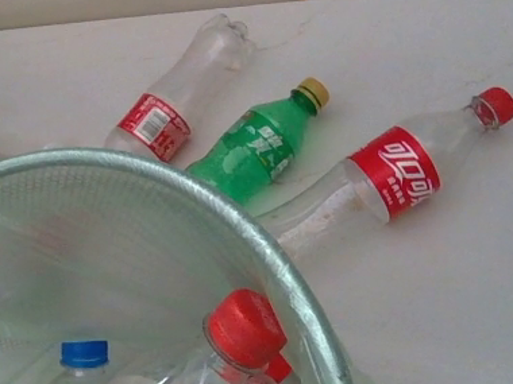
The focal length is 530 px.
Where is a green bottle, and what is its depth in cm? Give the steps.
Location: (259, 146)
Edge pixels: (243, 115), (289, 164)
Span in pixels = sqrt((289 - 243)^2 + (164 - 115)^2) = 67 px
True span ≈ 5.9 cm
Depth = focal length * true span / span in pixels = 530 * 5.9 / 67 = 46.7 cm
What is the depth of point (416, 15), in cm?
51.5
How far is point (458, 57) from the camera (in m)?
0.480
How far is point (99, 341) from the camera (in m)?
0.348
